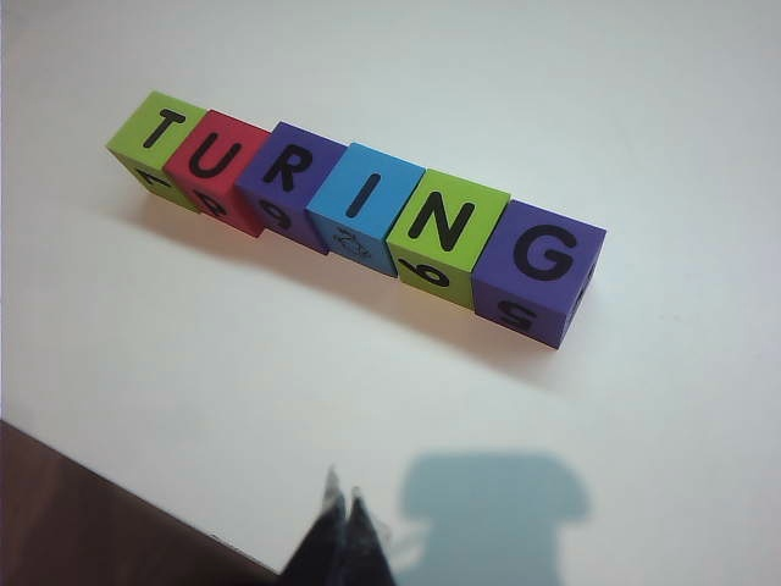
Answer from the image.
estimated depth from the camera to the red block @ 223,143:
344 mm
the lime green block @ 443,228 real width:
49 mm
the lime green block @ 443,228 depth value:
291 mm
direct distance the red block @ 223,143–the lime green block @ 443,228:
153 mm
